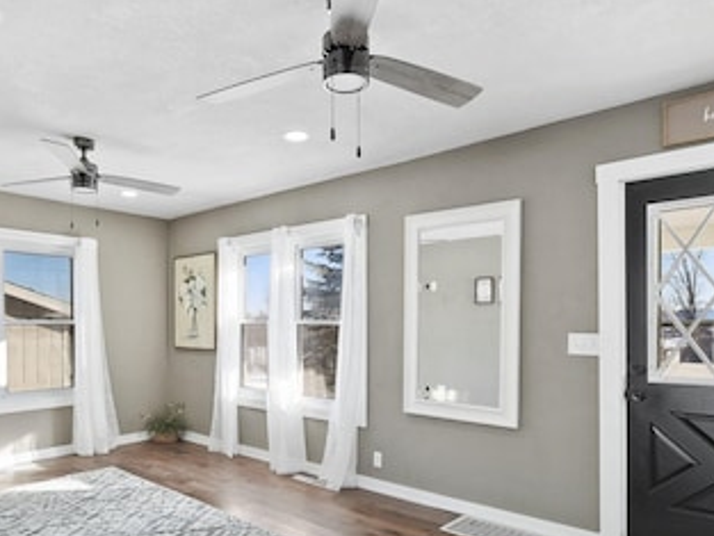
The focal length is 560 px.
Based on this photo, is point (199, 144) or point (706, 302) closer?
point (706, 302)

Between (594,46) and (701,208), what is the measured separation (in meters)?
1.10

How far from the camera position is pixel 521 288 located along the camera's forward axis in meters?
3.72

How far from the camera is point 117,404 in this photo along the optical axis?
5666 mm

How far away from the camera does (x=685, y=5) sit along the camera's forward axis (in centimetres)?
248

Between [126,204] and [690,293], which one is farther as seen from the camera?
[126,204]

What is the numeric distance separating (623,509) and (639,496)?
12cm

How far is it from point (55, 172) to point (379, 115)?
2.78m

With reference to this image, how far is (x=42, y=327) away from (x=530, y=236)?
4497mm

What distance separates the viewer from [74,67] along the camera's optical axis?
2.72 metres

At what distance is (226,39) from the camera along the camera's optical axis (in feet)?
8.32

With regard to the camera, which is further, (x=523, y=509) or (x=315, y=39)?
(x=523, y=509)

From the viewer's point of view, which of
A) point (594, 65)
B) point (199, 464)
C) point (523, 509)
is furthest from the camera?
point (199, 464)

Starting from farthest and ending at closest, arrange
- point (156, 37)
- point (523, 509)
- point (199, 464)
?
1. point (199, 464)
2. point (523, 509)
3. point (156, 37)

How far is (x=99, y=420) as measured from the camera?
17.1 ft

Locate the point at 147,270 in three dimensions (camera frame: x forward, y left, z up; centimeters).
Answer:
(609, 238, -5)

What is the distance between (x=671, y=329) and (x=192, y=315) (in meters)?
4.46

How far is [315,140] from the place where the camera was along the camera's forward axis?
12.8ft

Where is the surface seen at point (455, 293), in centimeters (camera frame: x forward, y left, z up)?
(407, -67, -21)

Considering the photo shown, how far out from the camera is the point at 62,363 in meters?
5.29

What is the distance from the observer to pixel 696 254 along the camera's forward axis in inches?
126

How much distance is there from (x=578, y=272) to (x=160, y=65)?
2607mm

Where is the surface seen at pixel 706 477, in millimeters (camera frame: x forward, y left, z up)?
(3023, -1808, -1122)
